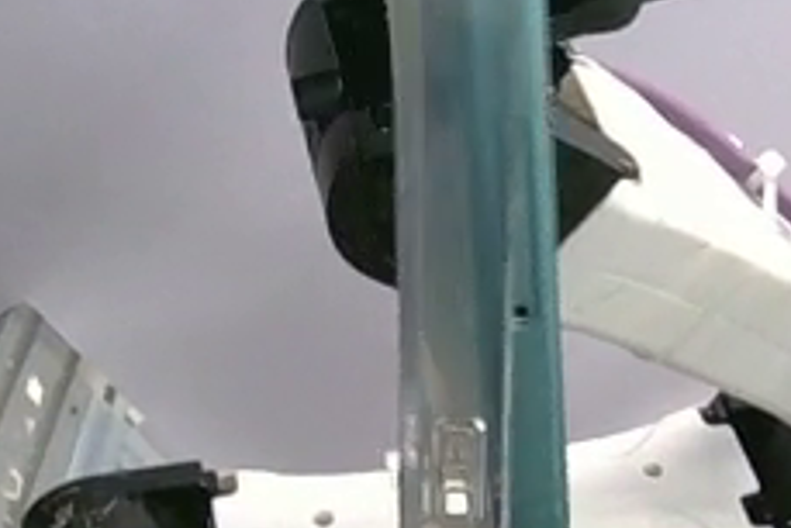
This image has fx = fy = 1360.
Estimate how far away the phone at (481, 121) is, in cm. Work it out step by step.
Physical size ≈ 1.3 cm
Edges: (395, 124), (547, 120)
Apparent size = √((547 - 395)² + (124 - 120)²) = 152 px
Distance = focal length × physical size / apparent size = 1360 × 1.3 / 152 = 11.6 cm
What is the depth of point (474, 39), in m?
0.110
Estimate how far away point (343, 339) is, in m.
0.755
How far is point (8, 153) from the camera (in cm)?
67.0
